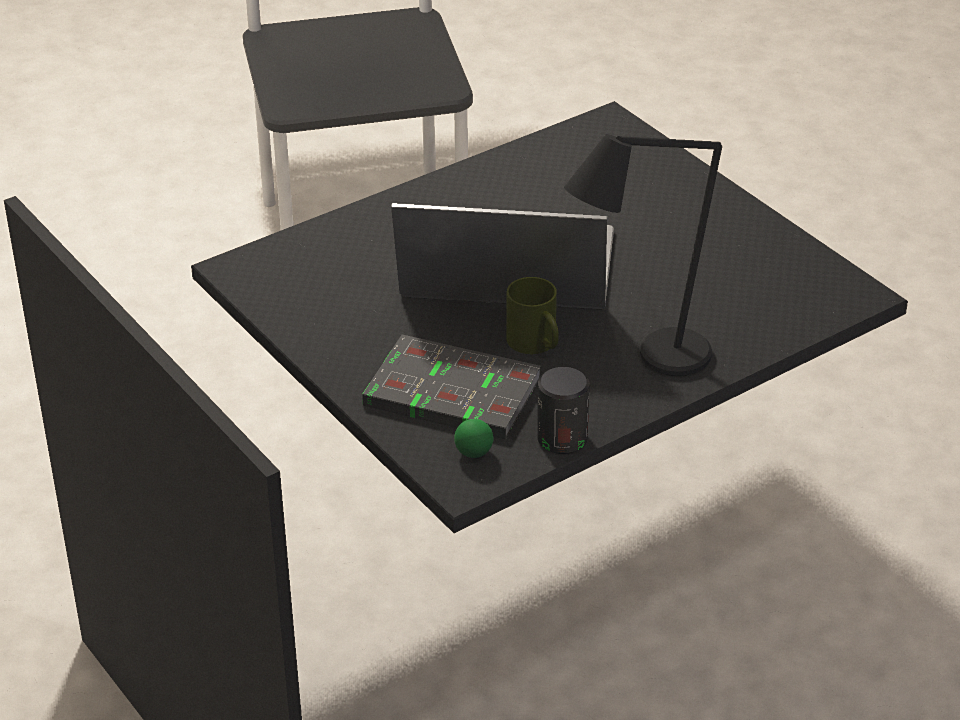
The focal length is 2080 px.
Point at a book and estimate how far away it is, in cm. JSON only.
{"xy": [451, 385], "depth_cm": 312.0}
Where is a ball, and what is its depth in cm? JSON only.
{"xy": [473, 438], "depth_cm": 298.5}
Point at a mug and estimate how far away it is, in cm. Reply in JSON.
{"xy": [531, 315], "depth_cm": 316.8}
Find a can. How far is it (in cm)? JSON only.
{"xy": [563, 410], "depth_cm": 297.2}
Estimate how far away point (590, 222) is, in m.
3.147
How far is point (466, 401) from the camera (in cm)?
309.0
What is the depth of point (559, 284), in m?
3.266
